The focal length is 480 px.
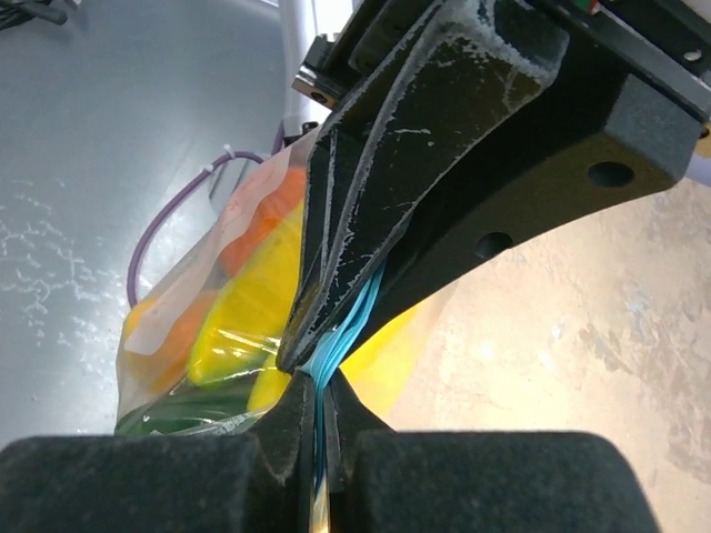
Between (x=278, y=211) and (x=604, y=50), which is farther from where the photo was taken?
(x=278, y=211)

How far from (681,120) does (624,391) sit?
54.1cm

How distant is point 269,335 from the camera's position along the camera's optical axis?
17.0cm

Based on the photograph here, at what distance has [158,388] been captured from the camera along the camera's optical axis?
7.41 inches

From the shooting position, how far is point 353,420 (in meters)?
0.089

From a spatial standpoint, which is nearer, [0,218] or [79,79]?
[0,218]

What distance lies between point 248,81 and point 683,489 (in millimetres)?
651

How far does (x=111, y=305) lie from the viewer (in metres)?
0.430

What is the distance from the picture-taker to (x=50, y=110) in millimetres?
478

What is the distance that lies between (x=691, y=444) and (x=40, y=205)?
2.380ft

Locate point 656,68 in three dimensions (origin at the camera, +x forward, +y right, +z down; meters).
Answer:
(0.086, 0.052, -0.034)

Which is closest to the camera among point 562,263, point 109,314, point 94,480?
point 94,480

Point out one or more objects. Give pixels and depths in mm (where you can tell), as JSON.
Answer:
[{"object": "grey metal sheet", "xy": [13, 167], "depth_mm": 449}, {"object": "food", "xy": [247, 311], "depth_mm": 175}, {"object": "purple cable", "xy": [158, 218]}]

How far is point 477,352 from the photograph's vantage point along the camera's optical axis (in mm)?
516

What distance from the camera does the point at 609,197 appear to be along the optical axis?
0.098 metres

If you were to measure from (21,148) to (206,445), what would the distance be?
0.548 metres

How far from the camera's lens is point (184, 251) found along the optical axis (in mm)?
465

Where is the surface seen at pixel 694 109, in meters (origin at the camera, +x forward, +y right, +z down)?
(0.089, 0.060, -0.028)
